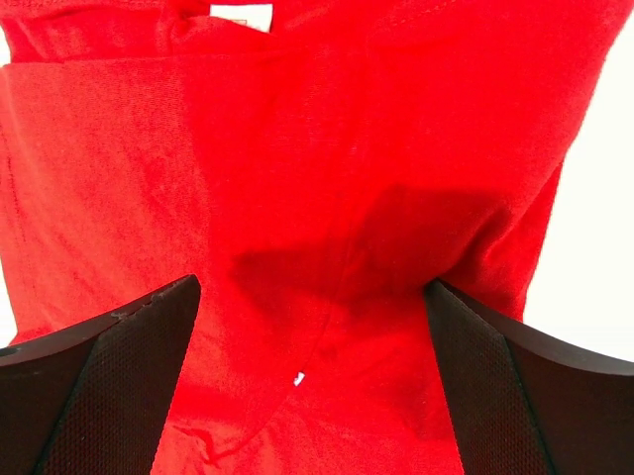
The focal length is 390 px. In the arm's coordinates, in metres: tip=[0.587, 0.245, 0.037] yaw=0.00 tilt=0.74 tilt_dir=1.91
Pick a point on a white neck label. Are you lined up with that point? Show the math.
White neck label: at (240, 15)
Spot straight below the gripper: (316, 279)
Gap right in the image ≈ -0.026 m
Gap up in the image ≈ 0.098 m
Image right, in the arm's axes = (cos(yaw), sin(yaw)) = (cos(0.00), sin(0.00)) = (1.000, 0.000)
Image up, in the arm's axes = (-sin(yaw), cos(yaw)) = (0.000, 1.000)
Move = gap right * image right + gap up * image up = -0.026 * (1.000, 0.000) + 0.098 * (0.000, 1.000) = (-0.026, 0.098) m
New position = tip + move = (0.587, 0.245) + (-0.026, 0.098) = (0.561, 0.343) m
Length of the move = sqrt((-0.026)^2 + 0.098^2) = 0.101 m
Lined up (within 0.02 m)? 0.101 >= 0.02, so no
